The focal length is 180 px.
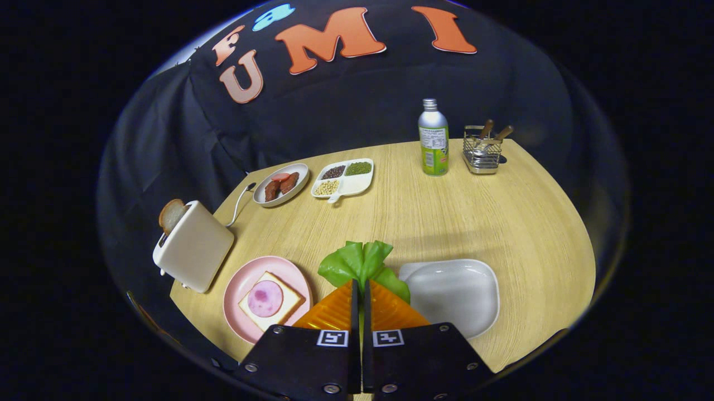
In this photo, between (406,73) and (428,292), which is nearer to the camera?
(428,292)

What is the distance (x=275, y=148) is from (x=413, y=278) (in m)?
0.948

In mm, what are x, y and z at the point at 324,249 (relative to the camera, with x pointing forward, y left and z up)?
(331, 72, -90)

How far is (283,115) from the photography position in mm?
672

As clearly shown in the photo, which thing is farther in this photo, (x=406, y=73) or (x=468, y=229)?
(x=406, y=73)

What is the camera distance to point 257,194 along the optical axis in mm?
543

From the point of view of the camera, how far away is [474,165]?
361 mm

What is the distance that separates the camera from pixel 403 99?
1.736 ft

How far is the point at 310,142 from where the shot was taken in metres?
0.776

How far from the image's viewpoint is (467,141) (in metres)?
0.379

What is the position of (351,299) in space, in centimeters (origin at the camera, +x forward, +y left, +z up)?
(10.9, 0.7, -7.0)

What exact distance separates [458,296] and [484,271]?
0.055 meters

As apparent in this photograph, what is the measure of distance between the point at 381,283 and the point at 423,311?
0.116 metres

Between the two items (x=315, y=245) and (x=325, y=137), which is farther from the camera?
(x=325, y=137)

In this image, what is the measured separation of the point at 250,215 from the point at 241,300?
1.150 feet

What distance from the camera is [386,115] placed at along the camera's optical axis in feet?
1.944

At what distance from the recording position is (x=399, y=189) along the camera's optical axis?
15.98 inches

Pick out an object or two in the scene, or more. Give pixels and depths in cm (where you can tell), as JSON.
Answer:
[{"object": "leafy greens", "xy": [361, 263], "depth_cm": 15.3}, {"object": "metal bottle", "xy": [433, 138], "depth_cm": 33.8}, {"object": "pink plate", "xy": [245, 278], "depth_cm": 28.7}, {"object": "cream toaster", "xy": [194, 247]}, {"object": "wire cutlery holder", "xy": [482, 149]}, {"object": "wooden table", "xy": [446, 223], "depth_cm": 30.7}]
